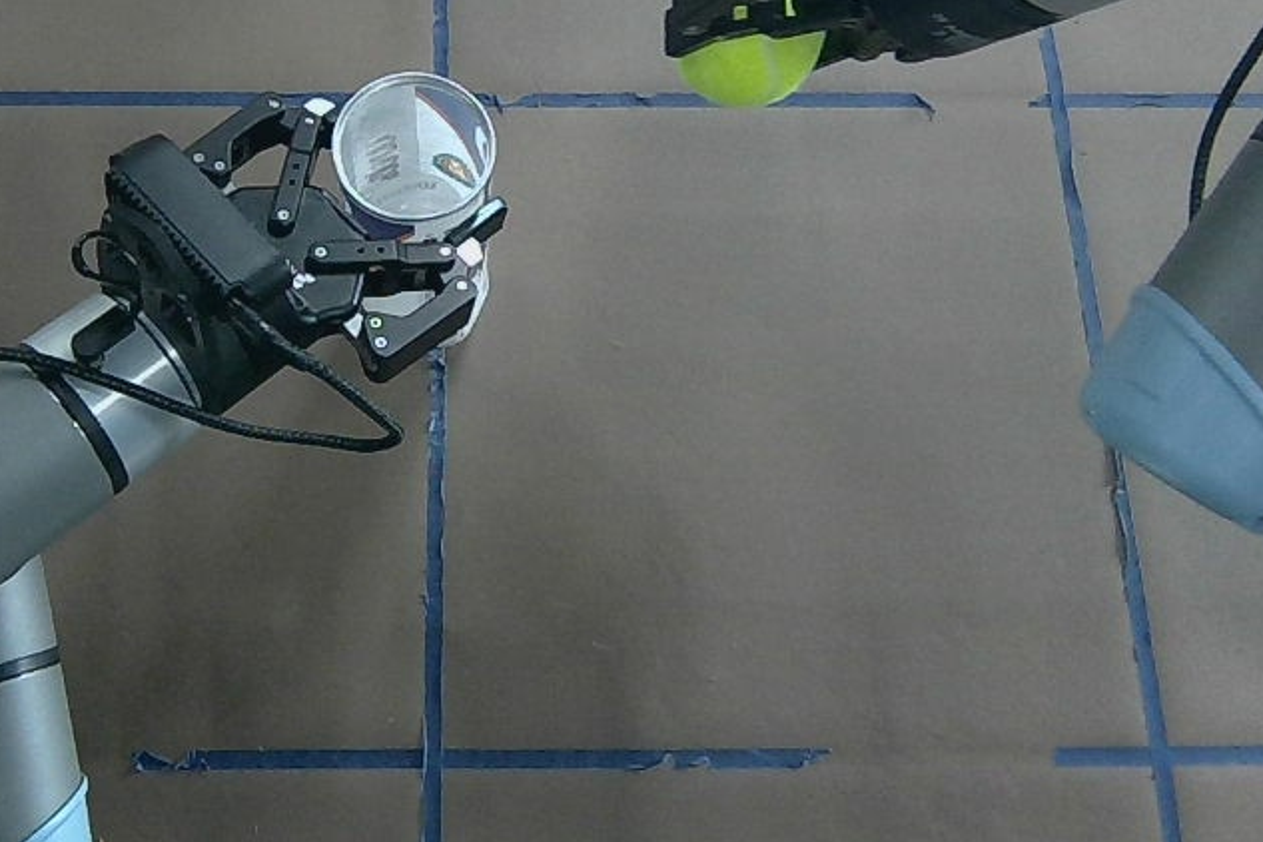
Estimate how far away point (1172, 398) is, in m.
0.421
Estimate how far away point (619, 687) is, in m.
0.767
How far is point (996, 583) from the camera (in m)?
0.792
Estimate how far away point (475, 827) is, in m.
0.743
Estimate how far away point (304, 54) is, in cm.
90.5
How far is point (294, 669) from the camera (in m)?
0.769
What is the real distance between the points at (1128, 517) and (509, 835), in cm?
39.5
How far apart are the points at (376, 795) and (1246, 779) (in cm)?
47.2
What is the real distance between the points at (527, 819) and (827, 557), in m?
0.221
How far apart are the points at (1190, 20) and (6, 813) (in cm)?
84.7
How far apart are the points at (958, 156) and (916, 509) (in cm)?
23.3
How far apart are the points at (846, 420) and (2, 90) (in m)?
0.566
